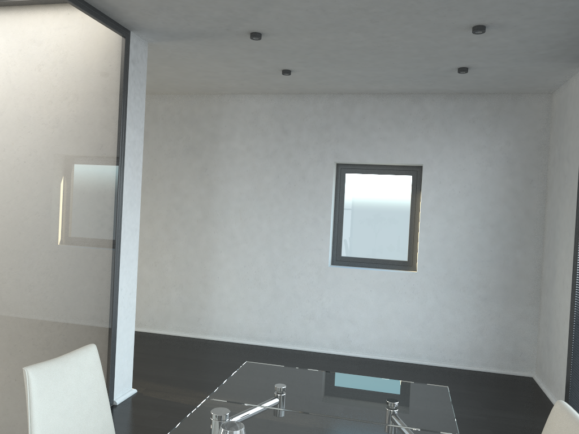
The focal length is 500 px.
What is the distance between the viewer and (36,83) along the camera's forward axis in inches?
108

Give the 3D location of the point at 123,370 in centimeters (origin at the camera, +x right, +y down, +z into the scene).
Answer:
(-124, 115, 375)

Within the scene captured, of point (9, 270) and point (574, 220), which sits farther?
point (574, 220)

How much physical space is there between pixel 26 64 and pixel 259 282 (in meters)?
3.32

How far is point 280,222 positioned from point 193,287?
1.24m

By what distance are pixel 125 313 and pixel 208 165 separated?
2.25 m

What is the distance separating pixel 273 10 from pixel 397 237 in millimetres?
2938

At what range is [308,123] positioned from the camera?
17.3 ft

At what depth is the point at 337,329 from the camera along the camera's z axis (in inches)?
206

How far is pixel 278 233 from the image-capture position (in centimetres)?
537

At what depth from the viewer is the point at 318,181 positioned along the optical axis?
5267mm

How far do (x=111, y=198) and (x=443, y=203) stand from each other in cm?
315

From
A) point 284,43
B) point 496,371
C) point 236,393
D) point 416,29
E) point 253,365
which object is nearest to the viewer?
point 236,393

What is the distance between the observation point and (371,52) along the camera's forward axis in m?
3.80

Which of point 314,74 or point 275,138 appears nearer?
point 314,74

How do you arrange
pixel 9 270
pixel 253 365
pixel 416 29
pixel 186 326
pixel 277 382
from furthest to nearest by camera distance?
pixel 186 326 → pixel 416 29 → pixel 9 270 → pixel 253 365 → pixel 277 382

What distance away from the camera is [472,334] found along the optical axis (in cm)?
493

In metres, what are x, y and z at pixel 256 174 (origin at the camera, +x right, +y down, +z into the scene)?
(-0.36, -0.46, 5.42)

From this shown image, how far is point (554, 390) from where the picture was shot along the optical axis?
4.19 meters

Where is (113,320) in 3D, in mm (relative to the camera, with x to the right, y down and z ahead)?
(-1256, 738, 3588)

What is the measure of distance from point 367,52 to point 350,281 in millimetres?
2375

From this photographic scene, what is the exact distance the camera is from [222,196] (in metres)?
5.51
